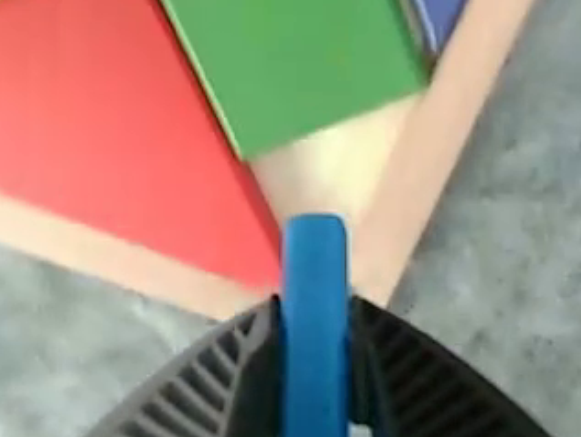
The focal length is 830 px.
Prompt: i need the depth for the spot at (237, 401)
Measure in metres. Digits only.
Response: 0.10

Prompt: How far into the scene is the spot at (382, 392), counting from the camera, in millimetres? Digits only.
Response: 104

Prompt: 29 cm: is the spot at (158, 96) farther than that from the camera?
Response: no

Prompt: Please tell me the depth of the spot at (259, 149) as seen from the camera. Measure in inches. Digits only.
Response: 5

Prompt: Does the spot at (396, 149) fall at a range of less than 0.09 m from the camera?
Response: no

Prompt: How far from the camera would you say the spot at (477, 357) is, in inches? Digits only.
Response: 6

